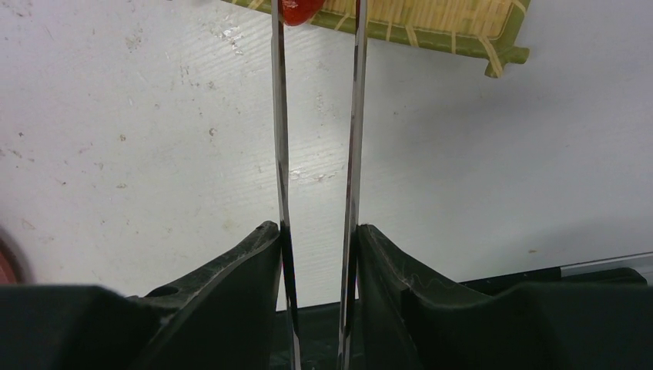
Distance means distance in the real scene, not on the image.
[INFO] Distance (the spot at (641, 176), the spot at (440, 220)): 5.3 inches
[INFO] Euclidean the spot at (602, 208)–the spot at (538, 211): 1.7 inches
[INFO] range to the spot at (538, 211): 9.5 inches
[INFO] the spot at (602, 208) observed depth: 9.2 inches
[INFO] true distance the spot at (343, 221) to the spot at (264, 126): 3.8 inches
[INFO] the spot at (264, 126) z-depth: 9.7 inches
